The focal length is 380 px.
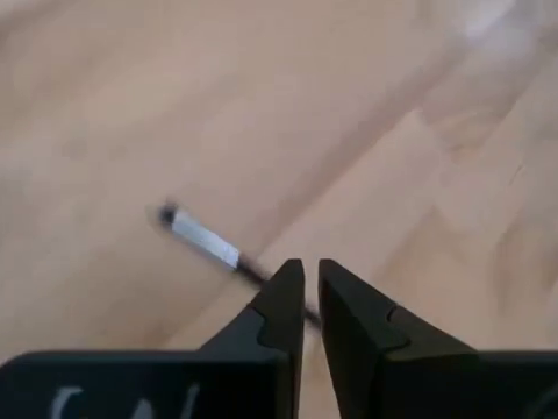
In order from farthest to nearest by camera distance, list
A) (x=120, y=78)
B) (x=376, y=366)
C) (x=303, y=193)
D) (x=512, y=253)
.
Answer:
(x=512, y=253), (x=303, y=193), (x=120, y=78), (x=376, y=366)

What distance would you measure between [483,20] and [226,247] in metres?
0.249

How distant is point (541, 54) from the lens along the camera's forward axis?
0.288 meters

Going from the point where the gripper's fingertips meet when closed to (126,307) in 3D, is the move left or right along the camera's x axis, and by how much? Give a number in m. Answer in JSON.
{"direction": "left", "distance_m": 0.068}

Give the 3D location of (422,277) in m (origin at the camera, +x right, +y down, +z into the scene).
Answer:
(0.076, 0.036, 0.200)

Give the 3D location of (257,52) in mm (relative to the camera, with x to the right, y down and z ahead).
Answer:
(-11, -78, 189)

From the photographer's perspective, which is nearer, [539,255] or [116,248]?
[116,248]

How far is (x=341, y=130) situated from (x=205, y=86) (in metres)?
0.073

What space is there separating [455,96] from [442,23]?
0.170ft

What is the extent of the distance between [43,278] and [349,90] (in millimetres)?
169

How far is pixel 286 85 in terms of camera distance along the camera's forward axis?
0.192 meters

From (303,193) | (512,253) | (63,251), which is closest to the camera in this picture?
(63,251)

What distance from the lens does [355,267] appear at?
185mm

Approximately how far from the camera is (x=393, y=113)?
21.6 cm

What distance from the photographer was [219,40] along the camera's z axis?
0.182 metres

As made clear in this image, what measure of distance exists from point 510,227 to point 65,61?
0.257 m

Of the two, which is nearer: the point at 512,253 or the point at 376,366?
the point at 376,366

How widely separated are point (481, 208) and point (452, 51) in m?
0.106

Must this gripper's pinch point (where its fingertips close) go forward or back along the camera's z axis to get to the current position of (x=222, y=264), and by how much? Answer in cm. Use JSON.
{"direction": "forward", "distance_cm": 5.1}

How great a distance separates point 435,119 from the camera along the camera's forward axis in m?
0.228

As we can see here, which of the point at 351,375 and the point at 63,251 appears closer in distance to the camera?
the point at 351,375

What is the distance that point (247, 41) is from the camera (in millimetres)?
188

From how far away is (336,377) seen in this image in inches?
3.39

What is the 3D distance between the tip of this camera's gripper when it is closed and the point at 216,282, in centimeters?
6.1

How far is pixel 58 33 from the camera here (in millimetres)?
154

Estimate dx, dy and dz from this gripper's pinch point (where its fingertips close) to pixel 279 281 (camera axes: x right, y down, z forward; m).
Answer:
(-0.009, -0.003, -0.021)

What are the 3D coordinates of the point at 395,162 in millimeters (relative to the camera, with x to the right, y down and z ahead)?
(65, -26, 209)
